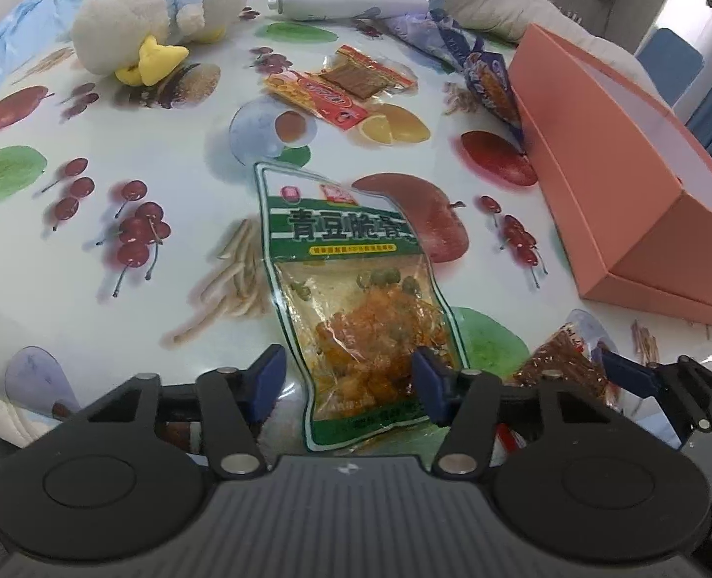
The brown tofu packet @ x=361, y=77 and the white bottle @ x=350, y=1 sit about 0.182m from each other.
Measured from the camera, the plush duck @ x=153, y=18 sits behind pixel x=115, y=337 by 0.066m.
From the lens, the green pea snack bag @ x=350, y=274 is about 0.176m away.
The range from the camera to the white bottle @ x=350, y=1 is 0.394m.
Along the camera's viewing axis, the blue-purple snack bag @ x=489, y=82 is 0.334m out.
The brown tofu packet @ x=361, y=77 sits 0.340m from the camera.
The vector from pixel x=115, y=337 to the red-orange packet @ x=318, y=91 has a length of 0.271m.
